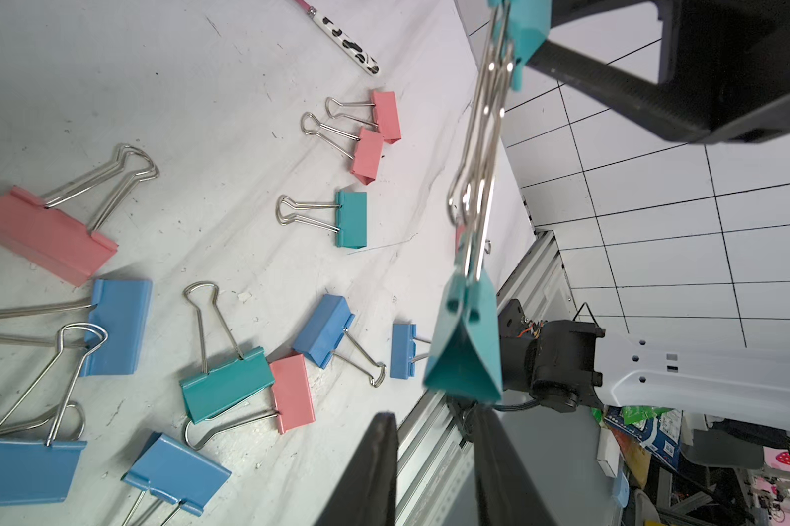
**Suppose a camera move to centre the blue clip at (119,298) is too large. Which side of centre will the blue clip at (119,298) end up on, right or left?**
Right

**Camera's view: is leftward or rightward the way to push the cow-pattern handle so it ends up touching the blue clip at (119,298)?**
Leftward

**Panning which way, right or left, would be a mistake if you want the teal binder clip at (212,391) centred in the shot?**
Right

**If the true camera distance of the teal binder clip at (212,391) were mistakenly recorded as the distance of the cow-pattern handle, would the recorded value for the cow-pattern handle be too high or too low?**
Too low

